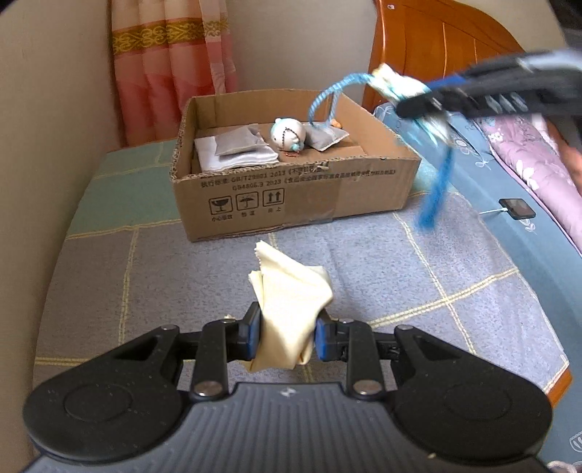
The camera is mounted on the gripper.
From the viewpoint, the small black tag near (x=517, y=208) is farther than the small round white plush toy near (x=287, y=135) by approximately 0.223 m.
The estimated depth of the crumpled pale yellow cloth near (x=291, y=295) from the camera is 0.134 m.
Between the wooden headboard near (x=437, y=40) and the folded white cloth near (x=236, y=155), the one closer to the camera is the folded white cloth.
